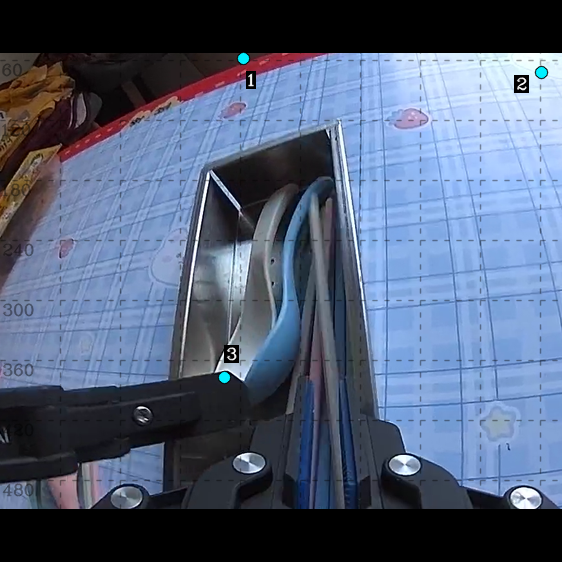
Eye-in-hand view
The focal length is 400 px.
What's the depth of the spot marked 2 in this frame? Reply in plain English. Approximately 8.9 inches.
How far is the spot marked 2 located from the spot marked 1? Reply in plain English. That's roughly 42.3 inches.
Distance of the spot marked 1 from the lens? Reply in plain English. The depth is 43.4 inches.
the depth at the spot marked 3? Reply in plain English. That's 5.7 inches.
